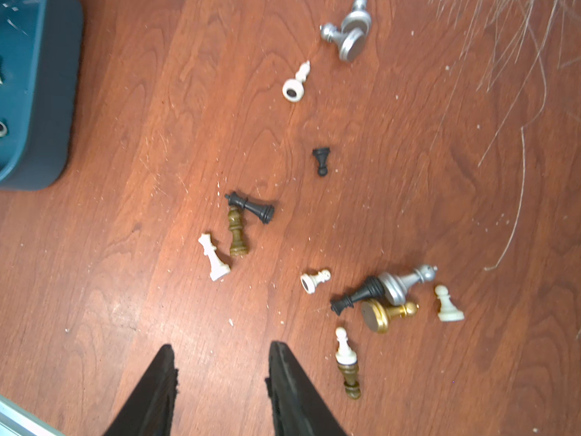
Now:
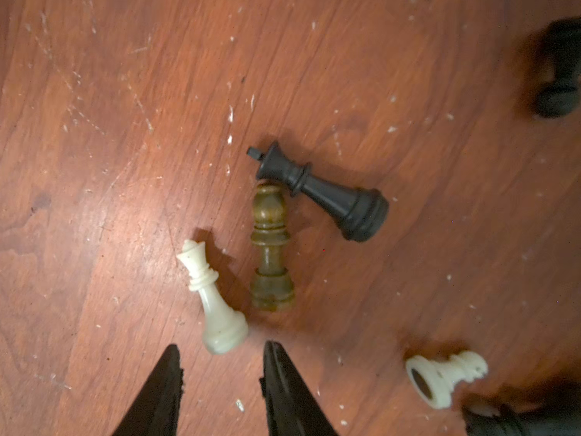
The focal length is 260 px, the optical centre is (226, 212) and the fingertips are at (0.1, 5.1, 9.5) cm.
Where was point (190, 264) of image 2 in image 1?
[203, 243]
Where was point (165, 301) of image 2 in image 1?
[193, 266]
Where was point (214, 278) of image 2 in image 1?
[214, 249]
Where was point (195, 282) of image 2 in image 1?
[206, 251]
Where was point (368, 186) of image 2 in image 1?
[269, 204]
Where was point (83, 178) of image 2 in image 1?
[157, 214]
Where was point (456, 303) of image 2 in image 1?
[315, 250]
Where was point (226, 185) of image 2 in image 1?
[218, 211]
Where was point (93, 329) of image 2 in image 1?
[156, 290]
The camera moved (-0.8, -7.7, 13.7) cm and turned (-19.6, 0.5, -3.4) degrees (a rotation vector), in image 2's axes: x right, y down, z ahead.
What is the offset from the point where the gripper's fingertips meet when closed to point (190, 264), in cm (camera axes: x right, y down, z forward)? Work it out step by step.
In image 1: (203, 243)
Lens distortion: small
Without the rotation = (203, 243) rotated by (19.6, -0.5, 3.4) degrees = (201, 151)
Parallax in y = 151 - 264 = -113 px
Pixels from centre = 151 - 212 = -61 px
Depth = (focal length * move down - pixels from centre * move ahead) / parallax = (260 * (-7.7) - (-61) * 13.7) / (-113) = (-2002 - (-835.7)) / (-113) = -1166.3 / (-113) = 10.3 cm
Right of the camera ~ -1.4 cm
Down from the camera ~ 1.9 cm
From the fingertips = (right, down, depth) - fingertips = (-1.4, 1.9, 10.3) - (0.1, 5.1, 9.5) = (-1.5, -3.2, 0.8) cm
Between the fingers? no
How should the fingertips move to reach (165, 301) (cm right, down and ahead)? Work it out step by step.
In image 1: (193, 266)
Lens distortion: small
Without the rotation = (193, 266) rotated by (19.6, -0.5, 3.4) degrees = (191, 174)
Parallax in y = 174 - 301 = -127 px
Pixels from centre = 174 - 212 = -38 px
Depth = (focal length * move down - pixels from centre * move ahead) / parallax = (260 * (-7.7) - (-38) * 13.7) / (-127) = (-2002 - (-520.6)) / (-127) = -1481.4 / (-127) = 11.7 cm
Right of the camera ~ -2.8 cm
Down from the camera ~ 3.7 cm
From the fingertips = (right, down, depth) - fingertips = (-2.8, 3.7, 11.7) - (0.1, 5.1, 9.5) = (-2.9, -1.4, 2.2) cm
Between the fingers? no
